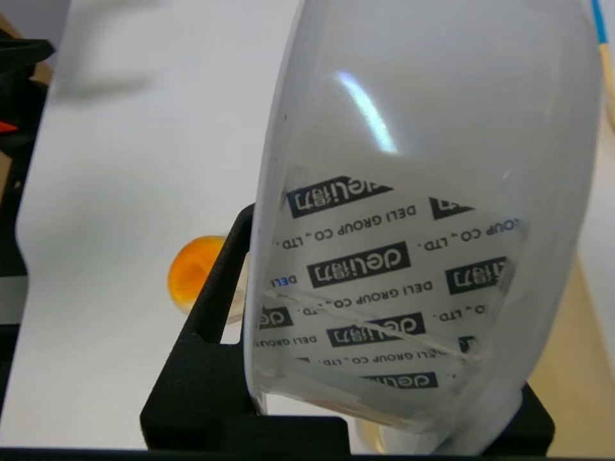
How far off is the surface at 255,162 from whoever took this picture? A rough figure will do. 0.34 m.
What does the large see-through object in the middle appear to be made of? Translucent plastic
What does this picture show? A black gripper is around a translucent whitish object with printed lettering visible on it, above a white surface with a small orange round item on it.
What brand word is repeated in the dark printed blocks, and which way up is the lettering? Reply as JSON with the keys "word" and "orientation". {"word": "deli", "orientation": "upside down"}
